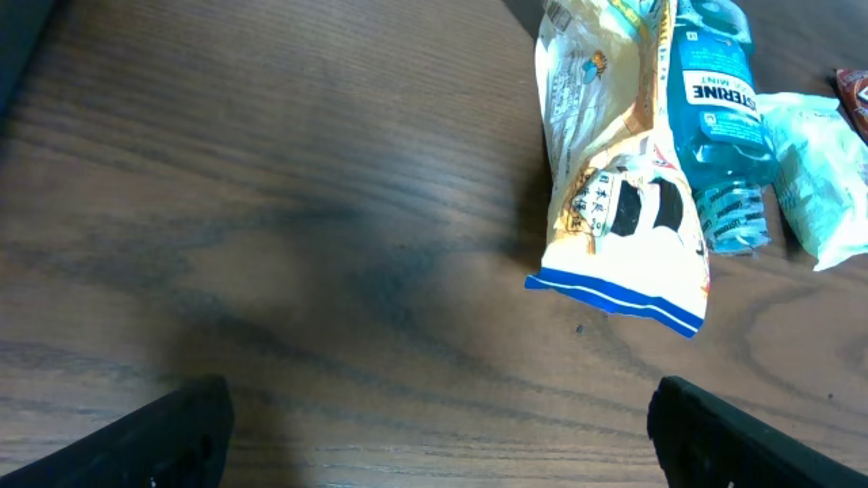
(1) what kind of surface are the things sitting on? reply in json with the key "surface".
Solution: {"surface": "dark brown wood-grain tabletop"}
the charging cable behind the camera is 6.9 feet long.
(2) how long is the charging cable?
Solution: 6.9 feet
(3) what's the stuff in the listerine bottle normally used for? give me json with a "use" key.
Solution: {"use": "rinsing the mouth to freshen breath and clean teeth"}
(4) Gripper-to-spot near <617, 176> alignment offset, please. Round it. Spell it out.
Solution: Right seven centimetres, up two centimetres.
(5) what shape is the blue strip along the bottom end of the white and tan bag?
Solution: it's a long, thin, straight band.
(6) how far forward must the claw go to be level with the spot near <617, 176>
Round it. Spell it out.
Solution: Nine centimetres.
